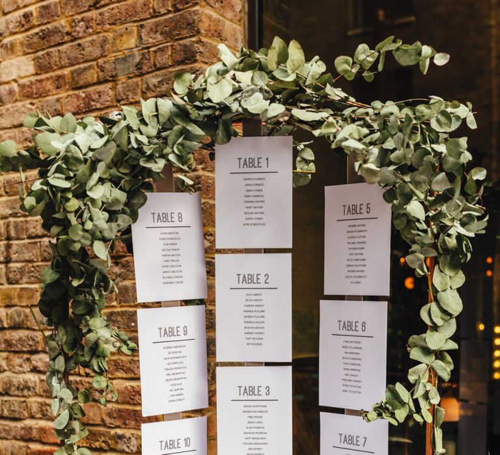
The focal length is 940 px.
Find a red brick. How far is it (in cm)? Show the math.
Location: (170, 27)
Edge pixels: (140, 35), (200, 19)
Apparent span = sqrt((200 - 140)^2 + (35 - 19)^2) = 62 px
Real span ≈ 20.3 cm
Depth = focal length * real span / apparent span = 940 * 20.3 / 62 = 307.8 cm
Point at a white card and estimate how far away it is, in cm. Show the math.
Location: (357, 240)
Edge pixels: (355, 183), (358, 294)
Apparent span = sqrt((358 - 355)^2 + (294 - 183)^2) = 111 px
Real span ≈ 26.7 cm
Depth = focal length * real span / apparent span = 940 * 26.7 / 111 = 226.1 cm
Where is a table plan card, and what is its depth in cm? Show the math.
Location: (254, 193)
Edge pixels: (250, 247), (257, 137)
Apparent span = sqrt((257 - 250)^2 + (247 - 137)^2) = 110 px
Real span ≈ 26.9 cm
Depth = focal length * real span / apparent span = 940 * 26.9 / 110 = 229.9 cm
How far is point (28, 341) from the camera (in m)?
3.45
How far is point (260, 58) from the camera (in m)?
2.19
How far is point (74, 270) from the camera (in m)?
2.26
